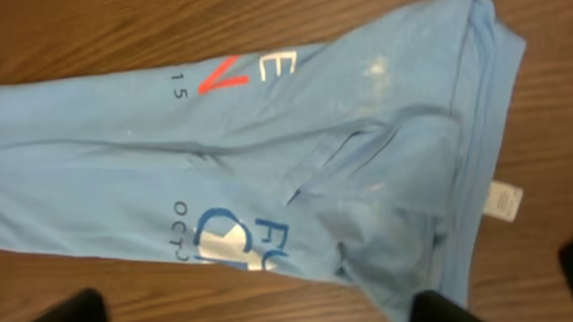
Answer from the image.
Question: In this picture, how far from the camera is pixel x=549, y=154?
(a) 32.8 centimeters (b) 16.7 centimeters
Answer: a

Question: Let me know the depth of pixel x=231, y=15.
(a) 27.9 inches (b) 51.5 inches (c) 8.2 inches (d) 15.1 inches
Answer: d

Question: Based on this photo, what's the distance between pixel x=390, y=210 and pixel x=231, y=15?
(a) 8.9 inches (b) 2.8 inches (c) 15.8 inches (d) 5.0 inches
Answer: a

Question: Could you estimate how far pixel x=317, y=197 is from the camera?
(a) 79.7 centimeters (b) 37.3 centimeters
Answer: b

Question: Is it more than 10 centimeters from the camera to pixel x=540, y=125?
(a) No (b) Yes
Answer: b

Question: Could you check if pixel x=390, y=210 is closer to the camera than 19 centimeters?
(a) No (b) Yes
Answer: a

